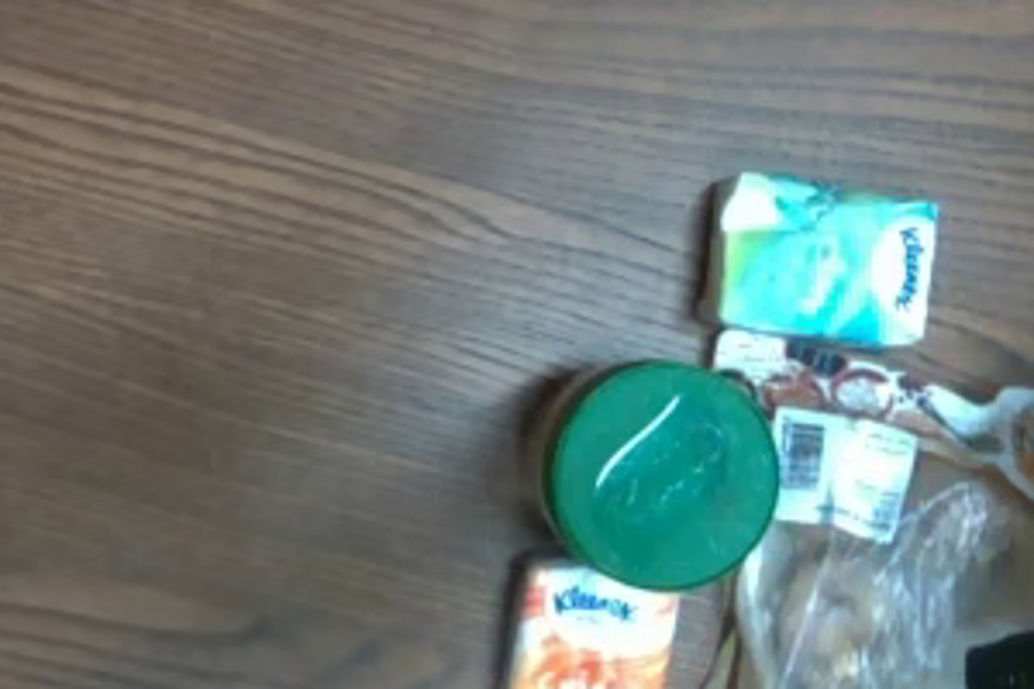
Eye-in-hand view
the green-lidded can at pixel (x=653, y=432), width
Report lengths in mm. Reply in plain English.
The green-lidded can at pixel (x=653, y=432) is roughly 68 millimeters across.

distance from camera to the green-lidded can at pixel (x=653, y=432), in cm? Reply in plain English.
Along the camera's viewing axis, the green-lidded can at pixel (x=653, y=432) is 31.0 centimeters out.

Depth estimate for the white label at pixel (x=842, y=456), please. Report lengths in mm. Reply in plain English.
The white label at pixel (x=842, y=456) sits 402 millimeters from the camera.

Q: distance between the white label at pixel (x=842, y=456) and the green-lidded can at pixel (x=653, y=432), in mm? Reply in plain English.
The white label at pixel (x=842, y=456) and the green-lidded can at pixel (x=653, y=432) sit about 120 millimeters from each other.

